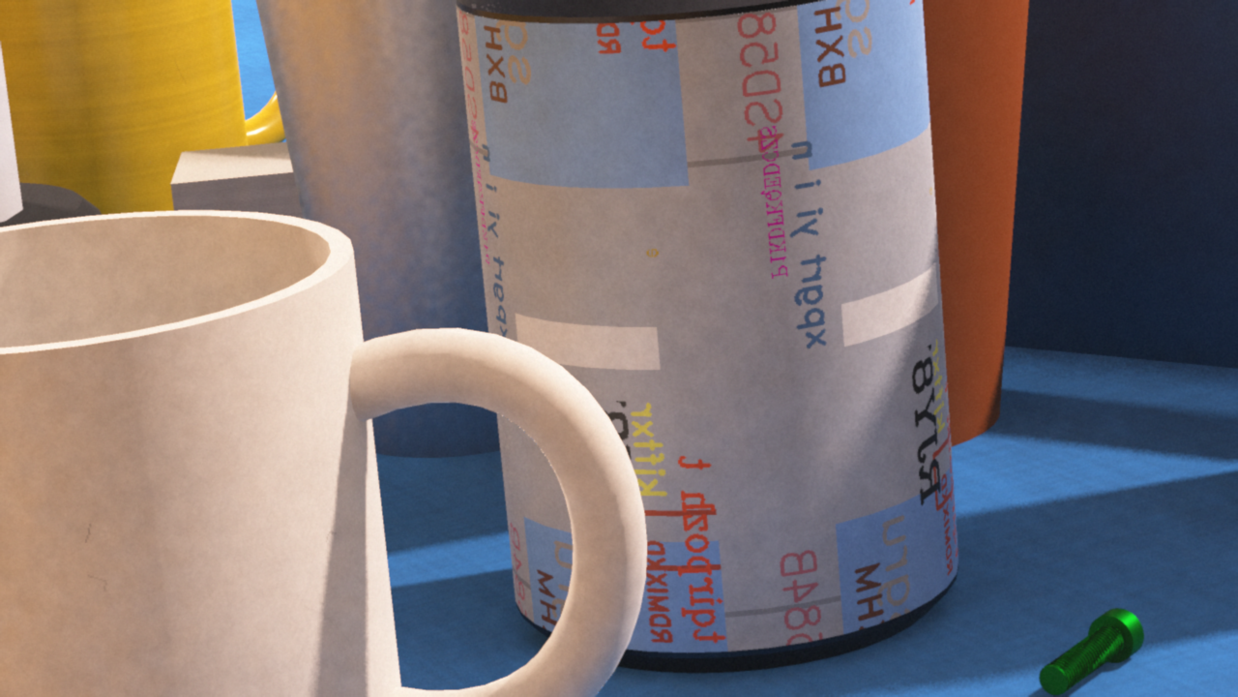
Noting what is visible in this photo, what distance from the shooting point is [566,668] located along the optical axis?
0.460 metres

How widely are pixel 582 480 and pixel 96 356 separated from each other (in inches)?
2.72

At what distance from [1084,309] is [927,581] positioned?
16.6 centimetres

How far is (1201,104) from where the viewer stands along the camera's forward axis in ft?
2.206

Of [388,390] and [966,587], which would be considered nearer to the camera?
[388,390]

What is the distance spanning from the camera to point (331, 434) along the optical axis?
0.447 m

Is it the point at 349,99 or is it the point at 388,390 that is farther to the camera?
the point at 349,99

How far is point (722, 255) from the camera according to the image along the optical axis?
51.8 cm

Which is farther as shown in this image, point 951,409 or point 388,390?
point 951,409

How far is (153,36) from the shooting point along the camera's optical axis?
83.7 centimetres

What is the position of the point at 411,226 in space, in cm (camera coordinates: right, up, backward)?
(-4.0, 2.3, -65.4)

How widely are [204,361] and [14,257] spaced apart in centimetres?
7.5

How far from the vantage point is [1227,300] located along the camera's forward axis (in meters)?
0.680

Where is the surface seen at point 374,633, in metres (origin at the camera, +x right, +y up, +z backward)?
(-0.033, -0.038, -0.460)

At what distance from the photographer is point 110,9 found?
2.726ft

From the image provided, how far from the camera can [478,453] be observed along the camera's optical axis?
0.671 meters

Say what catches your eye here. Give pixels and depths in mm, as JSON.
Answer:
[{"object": "bolt", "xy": [1094, 651], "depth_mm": 520}]

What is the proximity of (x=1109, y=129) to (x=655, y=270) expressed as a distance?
0.636 ft
